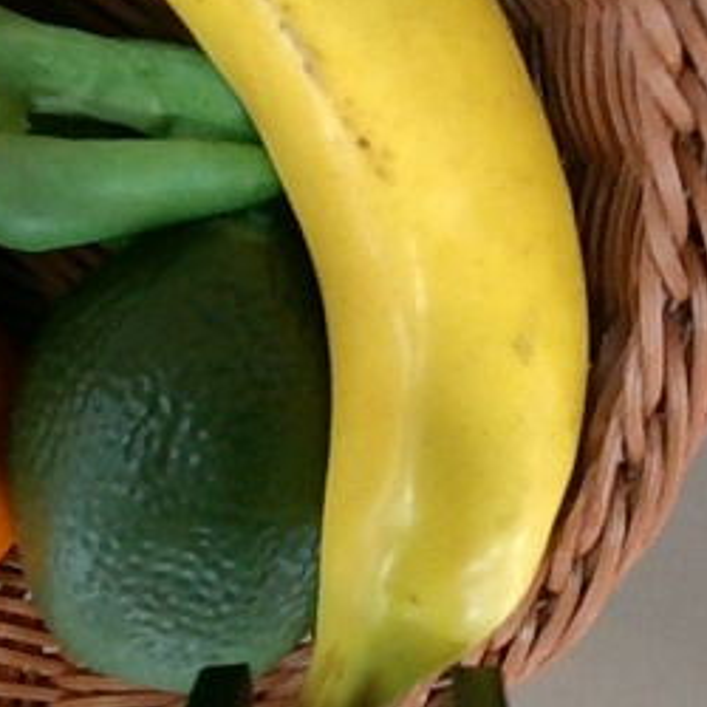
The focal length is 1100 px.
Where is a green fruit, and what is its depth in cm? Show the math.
Pixel: (173, 391)
Endpoints: (169, 230), (169, 688)
Apparent size = 688 - 230 = 458 px
Real size ≈ 7.4 cm
Distance from the camera = focal length × real size / apparent size = 1100 × 7.4 / 458 = 17.8 cm
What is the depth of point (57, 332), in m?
0.172
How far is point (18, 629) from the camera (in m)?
0.223
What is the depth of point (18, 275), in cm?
21.8
